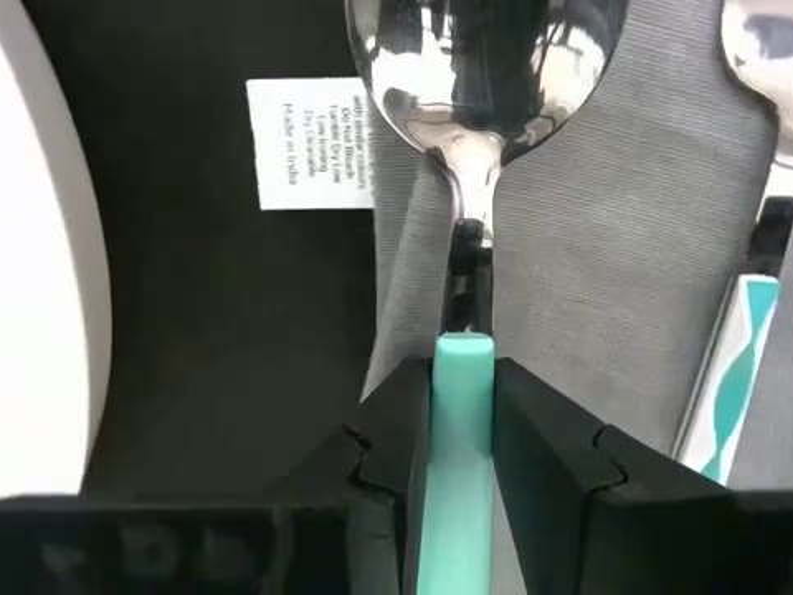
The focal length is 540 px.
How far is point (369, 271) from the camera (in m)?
0.11
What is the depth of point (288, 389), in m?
0.13
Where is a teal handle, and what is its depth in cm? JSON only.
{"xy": [721, 397], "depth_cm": 10.3}
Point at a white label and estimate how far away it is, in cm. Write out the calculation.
Pixel: (309, 113)
Edge pixels: (308, 80), (311, 209)
Size in pixels = √((311 - 308)² + (209 - 80)²) = 129 px
True size ≈ 2.5 cm
Depth = focal length × true size / size in pixels = 540 × 2.5 / 129 = 10.5 cm
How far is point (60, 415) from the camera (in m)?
0.13
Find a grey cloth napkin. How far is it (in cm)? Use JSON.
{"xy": [625, 205], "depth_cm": 9.9}
